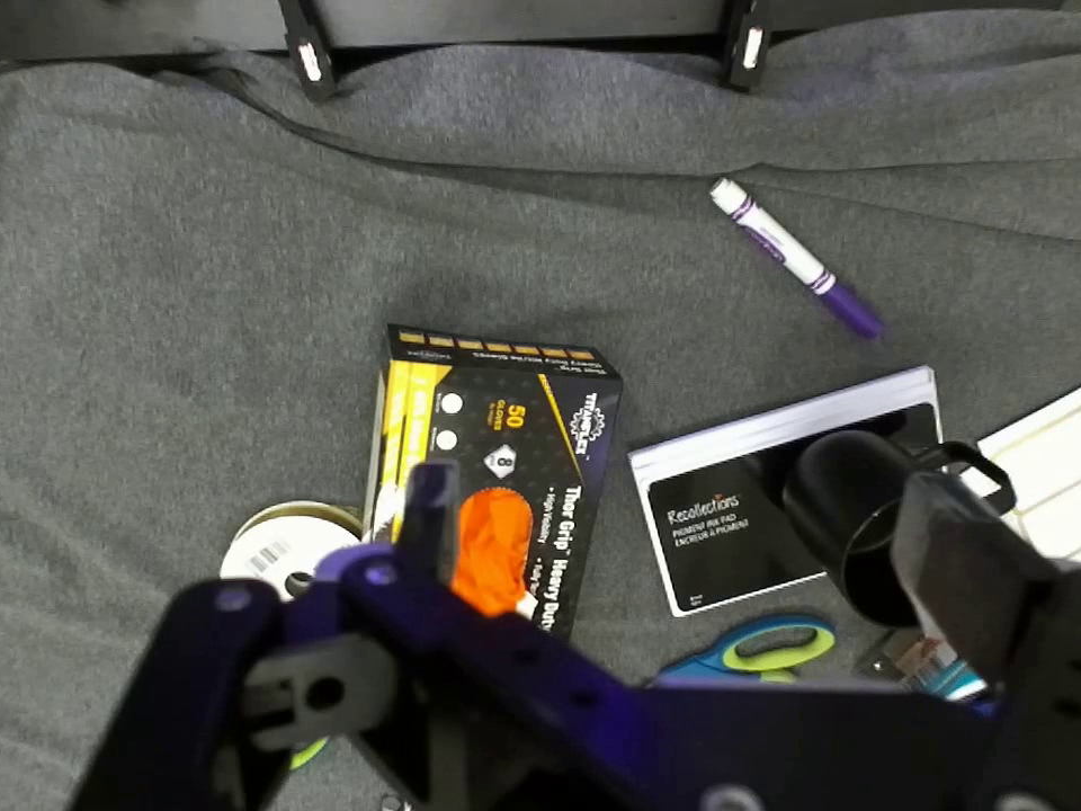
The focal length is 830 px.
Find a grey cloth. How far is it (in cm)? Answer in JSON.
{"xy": [124, 251], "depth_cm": 48.8}
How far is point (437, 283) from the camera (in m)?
0.50
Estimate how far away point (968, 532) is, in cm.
13.7
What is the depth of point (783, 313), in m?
0.51
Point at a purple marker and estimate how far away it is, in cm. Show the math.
Location: (770, 234)
Endpoints: (715, 183), (878, 336)
Size in pixels = sqrt((878 - 715)**2 + (336 - 183)**2) = 224 px
True size ~ 13.9 cm
Distance = focal length * true size / size in pixels = 830 * 13.9 / 224 = 51.5 cm
